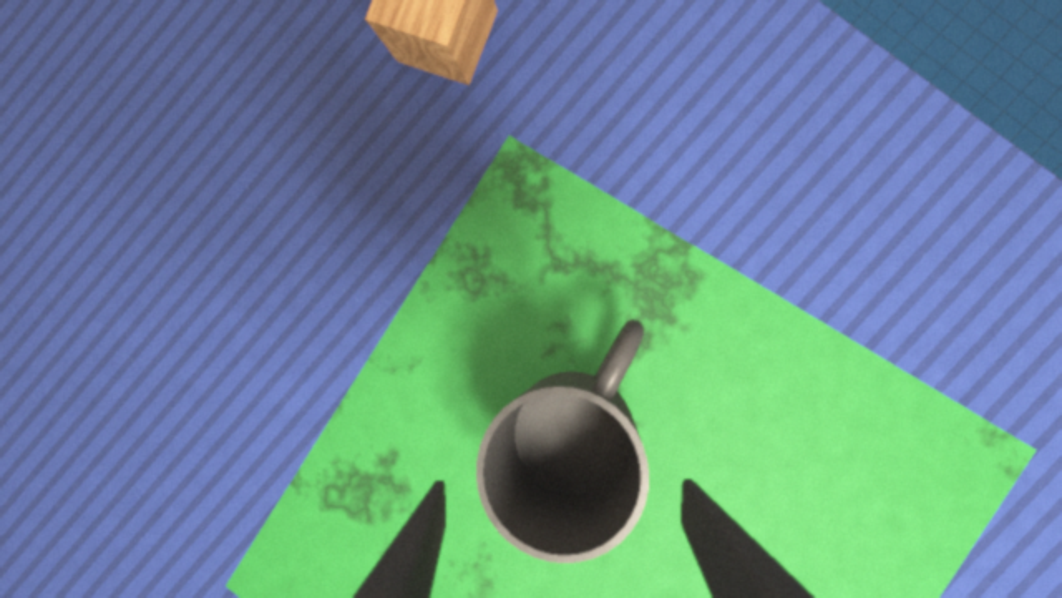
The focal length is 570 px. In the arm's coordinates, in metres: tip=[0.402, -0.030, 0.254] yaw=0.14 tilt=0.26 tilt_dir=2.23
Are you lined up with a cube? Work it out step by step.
Cube: pixel (435, 34)
Spot straight below the gripper: (583, 415)
Offset right in the picture ≈ -0.073 m
Offset up in the picture ≈ 0.202 m
Picture right, in the arm's axes = (cos(yaw), sin(yaw)) = (cos(0.14), sin(0.14)) = (0.990, 0.140)
Picture up, in the arm's axes = (-sin(yaw), cos(yaw)) = (-0.140, 0.990)
Move = offset right · picture right + offset up · picture up = -0.073 · (0.990, 0.140) + 0.202 · (-0.140, 0.990) = (-0.101, 0.190) m
Goal = tip + move = (0.402, -0.030) + (-0.101, 0.190) = (0.301, 0.160) m
Distance to move = √((-0.101)² + 0.190²) = 0.215 m
Lined up (within 0.02 m)? 0.215 ≥ 0.02, so no
